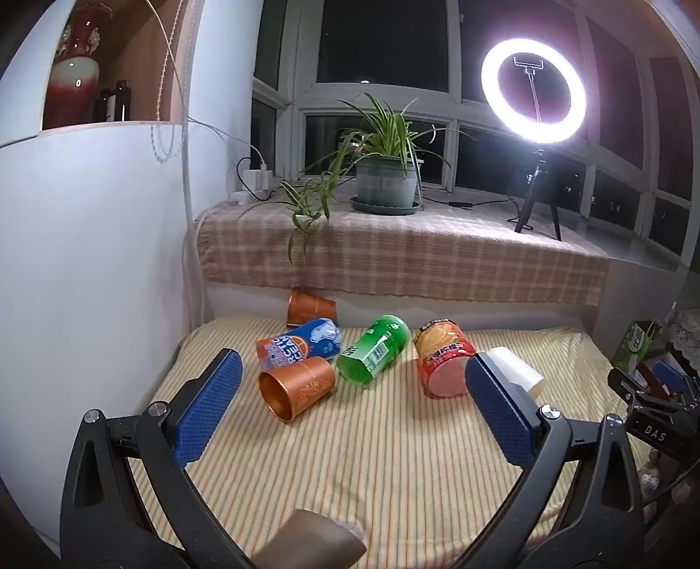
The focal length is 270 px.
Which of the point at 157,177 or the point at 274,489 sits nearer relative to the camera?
the point at 274,489

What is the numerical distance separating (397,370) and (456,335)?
10.9cm

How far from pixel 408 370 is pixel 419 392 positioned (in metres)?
0.05

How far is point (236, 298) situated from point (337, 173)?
12.72 inches

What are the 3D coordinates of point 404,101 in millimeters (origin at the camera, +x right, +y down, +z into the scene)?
(225, -737, 944)

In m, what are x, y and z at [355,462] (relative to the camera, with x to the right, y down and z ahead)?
(0.005, 0.213, 0.259)

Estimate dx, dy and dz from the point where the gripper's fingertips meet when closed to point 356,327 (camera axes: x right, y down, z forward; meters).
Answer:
(0.012, 0.064, 0.401)

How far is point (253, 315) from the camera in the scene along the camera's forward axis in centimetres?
53.7

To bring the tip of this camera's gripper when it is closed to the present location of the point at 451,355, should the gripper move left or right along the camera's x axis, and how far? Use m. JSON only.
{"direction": "right", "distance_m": 0.131}

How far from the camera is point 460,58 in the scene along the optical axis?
0.83 m

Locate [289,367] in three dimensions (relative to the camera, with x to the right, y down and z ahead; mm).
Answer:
(-76, 112, 319)

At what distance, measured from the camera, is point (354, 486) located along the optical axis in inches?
9.03

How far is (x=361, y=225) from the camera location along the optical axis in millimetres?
455

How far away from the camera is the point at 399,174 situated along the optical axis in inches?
19.60

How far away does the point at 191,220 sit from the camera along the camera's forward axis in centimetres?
46.4

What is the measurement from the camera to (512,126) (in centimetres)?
43.9

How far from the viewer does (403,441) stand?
0.29m

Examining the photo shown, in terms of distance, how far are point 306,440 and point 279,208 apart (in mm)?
443

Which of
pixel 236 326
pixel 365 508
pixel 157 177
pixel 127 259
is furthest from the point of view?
pixel 236 326

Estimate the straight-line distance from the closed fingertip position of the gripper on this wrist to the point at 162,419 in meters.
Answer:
0.09

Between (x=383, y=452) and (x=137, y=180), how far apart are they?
51.8 centimetres

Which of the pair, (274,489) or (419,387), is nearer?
(274,489)

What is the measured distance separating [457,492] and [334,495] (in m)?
0.14

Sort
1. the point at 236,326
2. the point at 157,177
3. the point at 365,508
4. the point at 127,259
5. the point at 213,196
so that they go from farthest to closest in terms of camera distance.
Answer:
the point at 213,196
the point at 236,326
the point at 157,177
the point at 127,259
the point at 365,508

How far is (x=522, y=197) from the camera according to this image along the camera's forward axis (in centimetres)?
111.5

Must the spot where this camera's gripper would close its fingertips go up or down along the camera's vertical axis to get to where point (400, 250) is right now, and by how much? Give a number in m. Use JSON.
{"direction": "up", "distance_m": 0.083}

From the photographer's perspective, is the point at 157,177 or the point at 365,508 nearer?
the point at 365,508
